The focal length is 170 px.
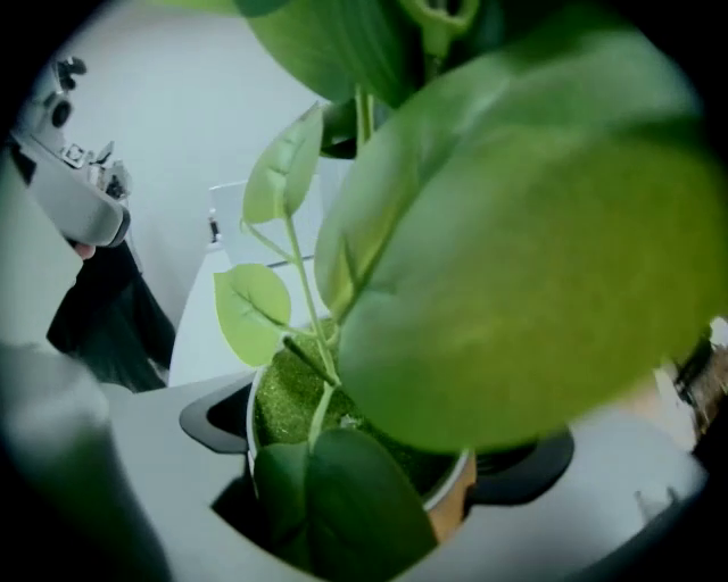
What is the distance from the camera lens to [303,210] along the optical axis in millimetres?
485

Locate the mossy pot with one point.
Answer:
(324, 415)
